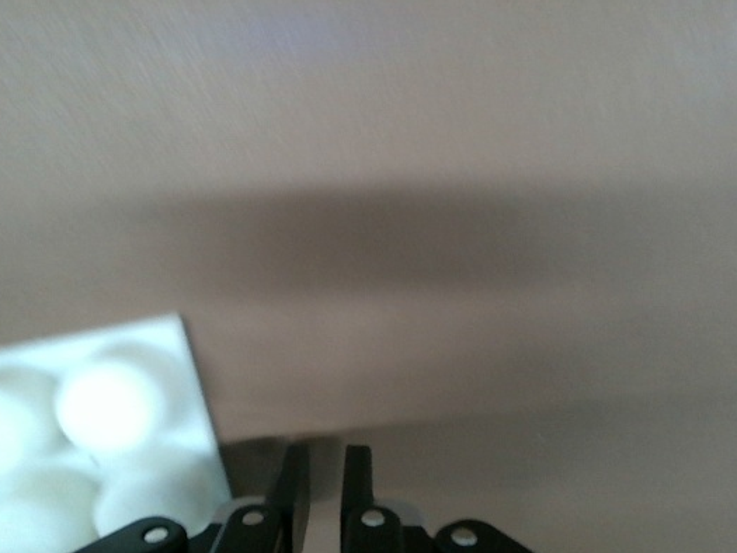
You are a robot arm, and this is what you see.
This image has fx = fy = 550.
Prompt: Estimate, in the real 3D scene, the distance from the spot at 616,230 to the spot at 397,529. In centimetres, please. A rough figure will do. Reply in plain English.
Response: The direct distance between the spot at 616,230 and the spot at 397,529 works out to 10 cm.

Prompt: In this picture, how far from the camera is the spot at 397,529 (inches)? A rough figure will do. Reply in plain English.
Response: From the viewpoint of this photo, the spot at 397,529 is 4 in away.

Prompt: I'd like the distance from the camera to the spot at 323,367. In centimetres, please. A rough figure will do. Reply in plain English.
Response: In camera coordinates, the spot at 323,367 has a depth of 16 cm.

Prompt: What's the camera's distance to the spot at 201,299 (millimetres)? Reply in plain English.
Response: Measured from the camera, the spot at 201,299 is 150 mm away.

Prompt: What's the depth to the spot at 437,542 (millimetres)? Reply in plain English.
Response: The estimated depth of the spot at 437,542 from the camera is 112 mm.

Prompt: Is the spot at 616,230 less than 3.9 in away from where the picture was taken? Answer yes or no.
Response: No

